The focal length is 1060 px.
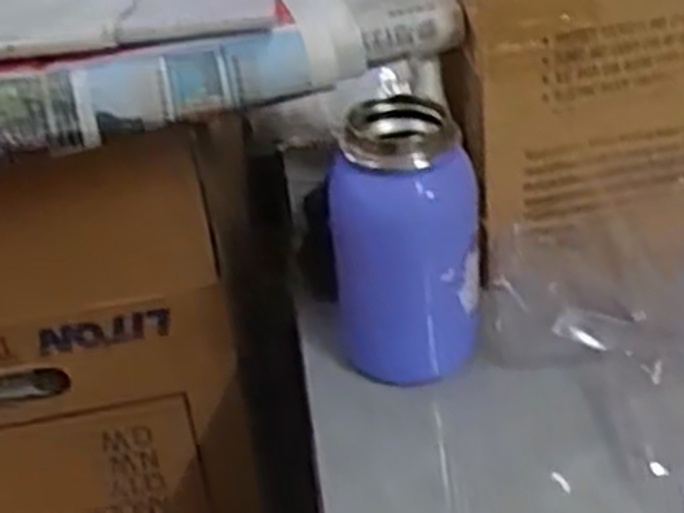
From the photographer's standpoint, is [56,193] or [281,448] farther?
[281,448]

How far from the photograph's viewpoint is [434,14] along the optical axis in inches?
22.08

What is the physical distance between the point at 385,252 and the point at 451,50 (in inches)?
4.79

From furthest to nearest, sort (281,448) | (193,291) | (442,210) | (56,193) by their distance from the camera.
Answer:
(281,448) → (193,291) → (56,193) → (442,210)

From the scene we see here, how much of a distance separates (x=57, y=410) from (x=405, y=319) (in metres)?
0.30

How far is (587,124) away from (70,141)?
0.28 meters

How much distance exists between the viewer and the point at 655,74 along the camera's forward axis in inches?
22.67

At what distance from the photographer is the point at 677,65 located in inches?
22.63

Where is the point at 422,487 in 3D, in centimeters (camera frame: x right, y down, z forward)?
(3.9, 11.1, 50.9)

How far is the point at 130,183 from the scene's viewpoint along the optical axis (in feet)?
1.99

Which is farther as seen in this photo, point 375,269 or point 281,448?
point 281,448

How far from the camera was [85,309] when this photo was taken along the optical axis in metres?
0.68

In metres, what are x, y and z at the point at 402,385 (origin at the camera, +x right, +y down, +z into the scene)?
(0.033, 0.070, 0.575)

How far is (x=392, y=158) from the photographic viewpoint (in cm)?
49.9

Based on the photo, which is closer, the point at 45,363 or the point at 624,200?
the point at 624,200

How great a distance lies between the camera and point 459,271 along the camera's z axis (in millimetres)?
531

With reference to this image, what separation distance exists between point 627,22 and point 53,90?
0.30 metres

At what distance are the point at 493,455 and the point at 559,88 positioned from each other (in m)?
0.20

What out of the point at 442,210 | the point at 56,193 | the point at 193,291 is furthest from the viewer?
the point at 193,291

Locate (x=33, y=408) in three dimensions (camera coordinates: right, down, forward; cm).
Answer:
(-20.8, 10.2, 72.9)

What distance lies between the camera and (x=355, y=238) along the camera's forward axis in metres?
0.54

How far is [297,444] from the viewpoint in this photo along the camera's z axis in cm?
90.1

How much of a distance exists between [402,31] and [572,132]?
0.365ft
